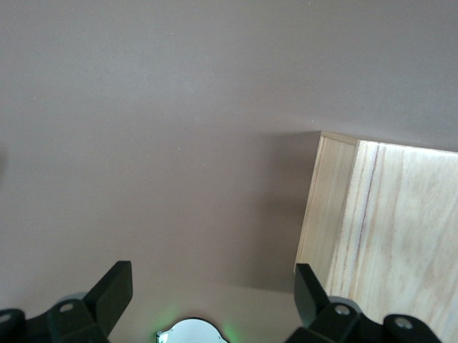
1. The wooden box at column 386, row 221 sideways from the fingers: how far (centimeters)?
25.2 to the right
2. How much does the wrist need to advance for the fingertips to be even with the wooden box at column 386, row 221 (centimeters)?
26.2
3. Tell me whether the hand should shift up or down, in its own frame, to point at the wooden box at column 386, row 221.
down
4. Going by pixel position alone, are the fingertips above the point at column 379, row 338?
yes
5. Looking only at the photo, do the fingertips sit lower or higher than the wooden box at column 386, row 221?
lower
